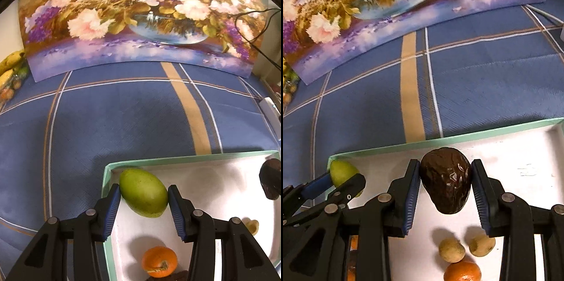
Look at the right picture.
Could you tell me the width of the dark brown avocado at 446,179? Tell me briefly.
Approximately 3.2 cm.

Depth estimate for the dark brown avocado at 446,179, please. Tell me briefly.
Looks like 10.0 cm.

